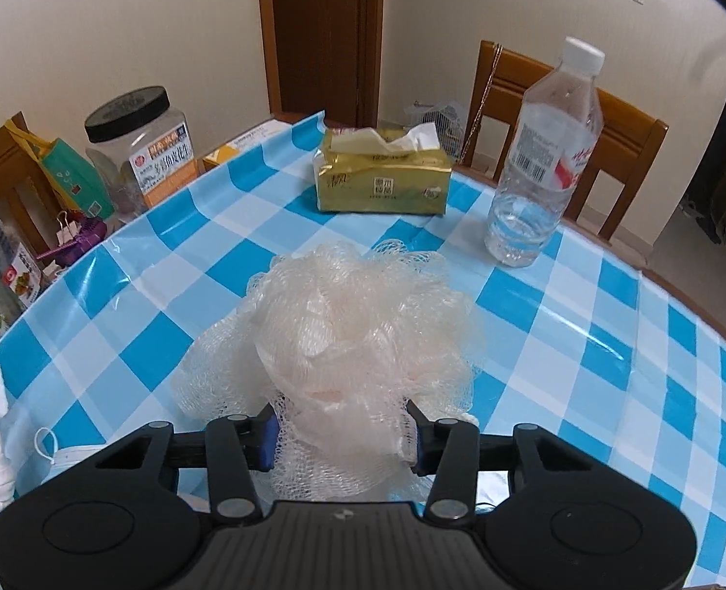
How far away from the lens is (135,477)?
0.054 meters

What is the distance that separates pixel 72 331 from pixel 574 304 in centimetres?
48.9

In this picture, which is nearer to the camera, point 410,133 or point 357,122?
point 410,133

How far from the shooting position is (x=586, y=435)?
234 millimetres

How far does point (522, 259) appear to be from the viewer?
1.090ft

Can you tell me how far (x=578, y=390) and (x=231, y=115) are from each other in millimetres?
1355

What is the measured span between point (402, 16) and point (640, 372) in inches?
80.05

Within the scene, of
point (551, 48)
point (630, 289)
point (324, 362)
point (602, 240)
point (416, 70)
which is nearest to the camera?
point (324, 362)

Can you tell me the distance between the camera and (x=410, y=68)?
175.4 centimetres

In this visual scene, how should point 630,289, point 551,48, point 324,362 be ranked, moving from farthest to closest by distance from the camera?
point 551,48 > point 630,289 > point 324,362

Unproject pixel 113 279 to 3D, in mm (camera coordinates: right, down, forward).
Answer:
(-242, -20, 293)

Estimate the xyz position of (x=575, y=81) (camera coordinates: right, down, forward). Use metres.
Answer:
(0.155, -0.157, 0.195)

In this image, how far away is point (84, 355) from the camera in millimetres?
254

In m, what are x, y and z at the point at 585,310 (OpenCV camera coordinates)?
(0.223, 0.012, 0.313)

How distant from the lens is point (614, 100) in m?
0.479

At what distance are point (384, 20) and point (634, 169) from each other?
5.707 feet

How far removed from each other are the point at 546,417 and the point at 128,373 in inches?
13.44

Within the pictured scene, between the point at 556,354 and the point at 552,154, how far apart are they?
16.6 cm

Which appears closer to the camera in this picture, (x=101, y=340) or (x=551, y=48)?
(x=101, y=340)

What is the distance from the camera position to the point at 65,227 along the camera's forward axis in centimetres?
31.8

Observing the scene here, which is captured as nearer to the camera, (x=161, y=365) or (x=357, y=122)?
(x=161, y=365)

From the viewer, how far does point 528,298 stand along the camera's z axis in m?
0.318

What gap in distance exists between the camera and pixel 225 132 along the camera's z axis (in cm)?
119.5
